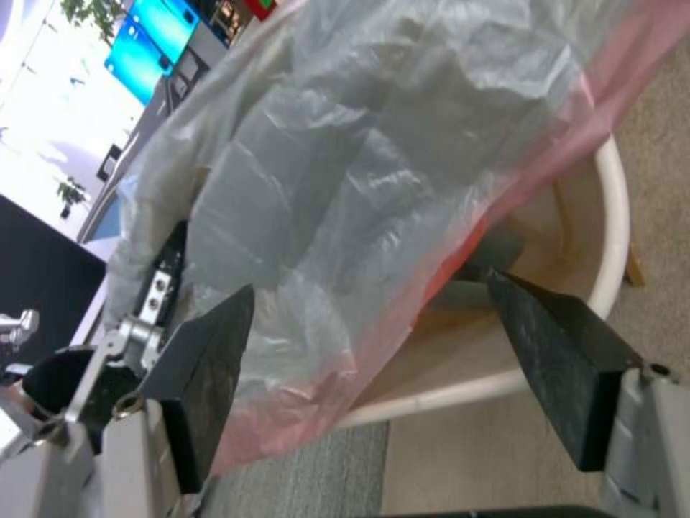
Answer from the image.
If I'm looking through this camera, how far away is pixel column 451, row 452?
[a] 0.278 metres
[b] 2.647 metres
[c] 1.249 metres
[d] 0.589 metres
[d] 0.589 metres
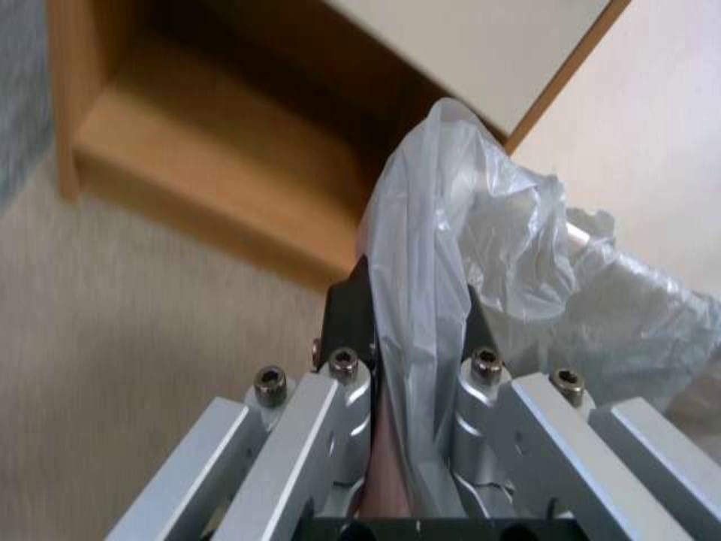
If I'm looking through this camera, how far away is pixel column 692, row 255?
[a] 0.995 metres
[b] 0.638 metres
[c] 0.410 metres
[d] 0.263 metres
[a] 0.995 metres
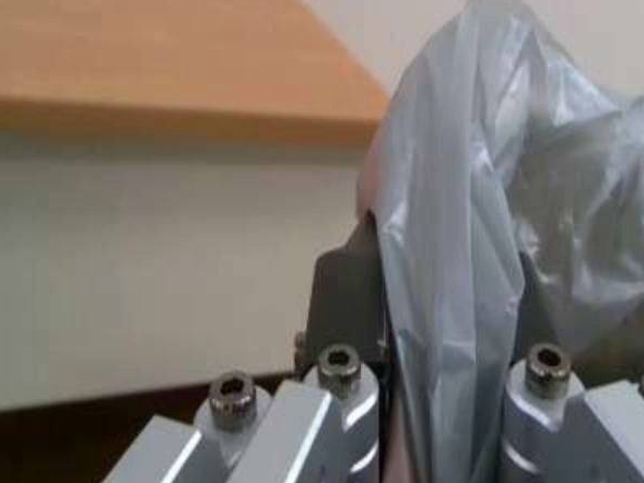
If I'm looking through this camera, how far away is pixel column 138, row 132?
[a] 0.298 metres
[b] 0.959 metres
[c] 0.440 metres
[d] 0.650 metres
[a] 0.298 metres
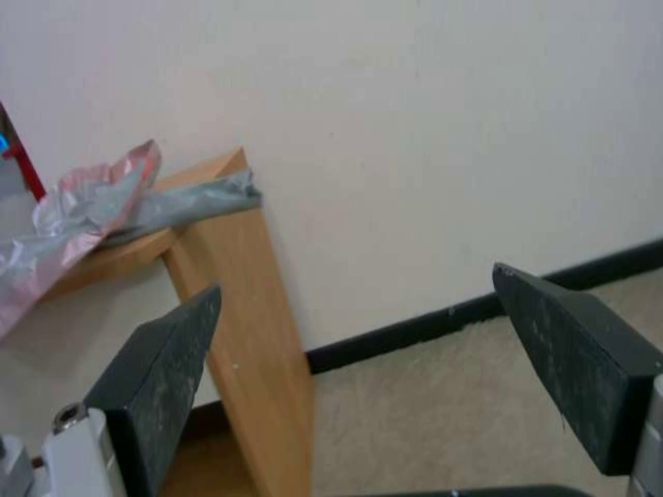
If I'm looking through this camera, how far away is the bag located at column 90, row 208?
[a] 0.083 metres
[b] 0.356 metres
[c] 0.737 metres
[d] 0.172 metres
[b] 0.356 metres
